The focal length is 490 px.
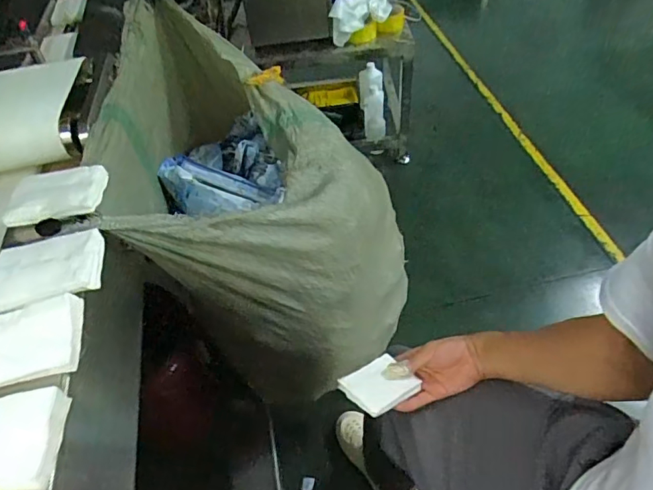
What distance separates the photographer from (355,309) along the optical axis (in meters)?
0.967

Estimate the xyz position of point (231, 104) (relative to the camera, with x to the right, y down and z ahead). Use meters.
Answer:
(-0.213, -0.314, 1.101)

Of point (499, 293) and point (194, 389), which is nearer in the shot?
point (194, 389)

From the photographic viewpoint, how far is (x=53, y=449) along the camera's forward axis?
0.365 meters

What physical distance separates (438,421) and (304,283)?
29.2 cm

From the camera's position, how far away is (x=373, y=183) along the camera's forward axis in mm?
1030

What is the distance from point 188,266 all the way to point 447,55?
1.698 m

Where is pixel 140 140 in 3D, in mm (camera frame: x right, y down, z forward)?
(-297, -168, 784)

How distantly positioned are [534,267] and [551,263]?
0.180ft

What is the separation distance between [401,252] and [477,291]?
513 mm

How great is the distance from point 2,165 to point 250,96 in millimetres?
473

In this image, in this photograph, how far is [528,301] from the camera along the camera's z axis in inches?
58.13

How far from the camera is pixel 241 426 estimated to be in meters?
1.180

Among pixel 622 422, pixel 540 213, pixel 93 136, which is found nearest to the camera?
pixel 622 422

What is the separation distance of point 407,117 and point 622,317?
5.005 feet

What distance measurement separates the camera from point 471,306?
4.893 feet

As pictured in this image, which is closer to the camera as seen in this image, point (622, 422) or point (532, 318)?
point (622, 422)

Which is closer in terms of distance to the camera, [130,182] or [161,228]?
[161,228]

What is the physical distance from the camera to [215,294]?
0.732 m

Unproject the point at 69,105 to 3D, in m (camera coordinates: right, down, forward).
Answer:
(-0.346, -0.188, 0.662)

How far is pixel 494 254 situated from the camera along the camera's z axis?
5.151 ft

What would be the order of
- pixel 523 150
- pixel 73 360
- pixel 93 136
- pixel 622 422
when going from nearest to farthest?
pixel 73 360 < pixel 622 422 < pixel 93 136 < pixel 523 150

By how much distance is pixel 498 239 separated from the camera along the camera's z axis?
1.601m
